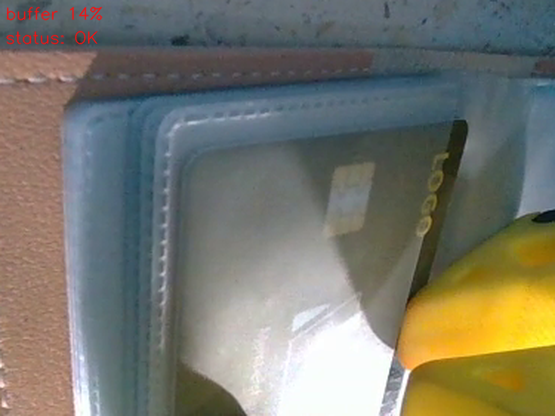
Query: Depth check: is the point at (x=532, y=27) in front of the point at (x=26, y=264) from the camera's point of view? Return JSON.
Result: {"value": false}
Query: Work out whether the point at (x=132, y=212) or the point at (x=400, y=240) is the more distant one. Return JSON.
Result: {"value": "point at (x=400, y=240)"}
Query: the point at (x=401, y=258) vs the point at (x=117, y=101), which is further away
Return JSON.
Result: {"value": "point at (x=401, y=258)"}
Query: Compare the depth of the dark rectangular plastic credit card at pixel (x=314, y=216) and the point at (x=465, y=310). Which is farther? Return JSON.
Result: {"value": "point at (x=465, y=310)"}
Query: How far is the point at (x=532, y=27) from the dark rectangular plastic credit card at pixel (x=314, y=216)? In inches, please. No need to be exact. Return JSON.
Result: {"value_in": 3}
